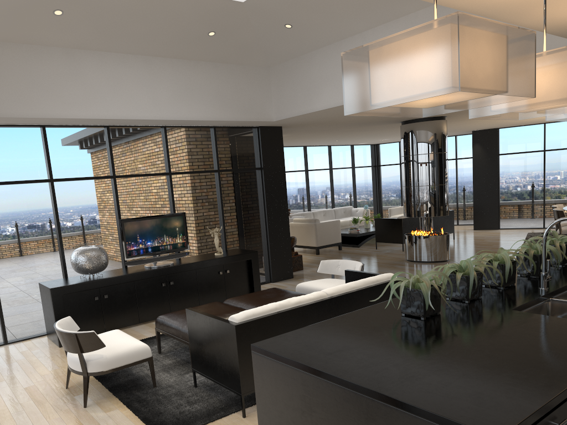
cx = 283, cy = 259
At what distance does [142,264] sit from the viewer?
268 inches

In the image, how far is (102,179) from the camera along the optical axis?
22.5ft

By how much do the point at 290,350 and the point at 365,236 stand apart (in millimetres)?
10644

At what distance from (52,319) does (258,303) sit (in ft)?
8.55

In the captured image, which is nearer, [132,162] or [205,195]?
[132,162]

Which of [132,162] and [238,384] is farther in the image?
[132,162]

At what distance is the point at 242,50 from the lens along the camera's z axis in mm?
6938

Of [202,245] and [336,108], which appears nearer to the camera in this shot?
[336,108]

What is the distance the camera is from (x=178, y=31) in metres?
6.09

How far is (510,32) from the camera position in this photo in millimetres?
1814

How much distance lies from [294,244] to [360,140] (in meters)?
5.55

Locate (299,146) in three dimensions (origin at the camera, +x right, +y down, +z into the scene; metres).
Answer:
(0.45, -3.25, 14.04)

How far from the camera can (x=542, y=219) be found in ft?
42.6

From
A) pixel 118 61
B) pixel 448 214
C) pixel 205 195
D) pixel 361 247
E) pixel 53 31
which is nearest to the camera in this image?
pixel 53 31

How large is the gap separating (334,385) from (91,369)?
3052 mm

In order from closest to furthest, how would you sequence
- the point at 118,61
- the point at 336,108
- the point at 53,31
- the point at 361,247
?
the point at 53,31 < the point at 118,61 < the point at 336,108 < the point at 361,247

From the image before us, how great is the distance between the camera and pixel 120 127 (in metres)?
6.91

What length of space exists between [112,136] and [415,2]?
4.30 meters

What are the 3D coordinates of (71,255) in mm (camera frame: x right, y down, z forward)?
(-2906, -54, 6689)

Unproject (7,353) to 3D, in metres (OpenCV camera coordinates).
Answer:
(-3.32, 1.13, 5.88)

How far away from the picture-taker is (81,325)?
20.2ft

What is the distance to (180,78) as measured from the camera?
22.2ft

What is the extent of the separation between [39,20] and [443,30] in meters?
5.10
